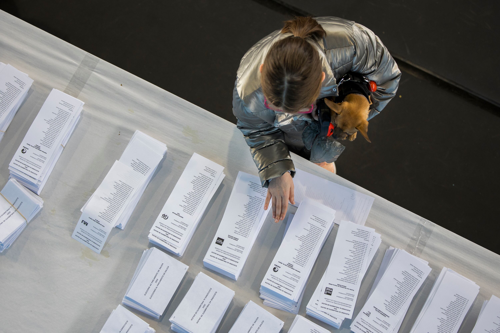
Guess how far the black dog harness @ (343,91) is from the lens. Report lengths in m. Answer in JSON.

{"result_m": 1.086}

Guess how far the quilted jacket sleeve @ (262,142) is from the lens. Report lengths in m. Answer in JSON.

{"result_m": 1.142}

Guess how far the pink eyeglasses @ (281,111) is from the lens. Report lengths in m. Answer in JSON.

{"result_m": 0.887}

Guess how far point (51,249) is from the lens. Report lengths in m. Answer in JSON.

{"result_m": 1.251}

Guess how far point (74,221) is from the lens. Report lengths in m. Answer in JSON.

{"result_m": 1.274}

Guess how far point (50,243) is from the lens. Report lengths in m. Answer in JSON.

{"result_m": 1.255}

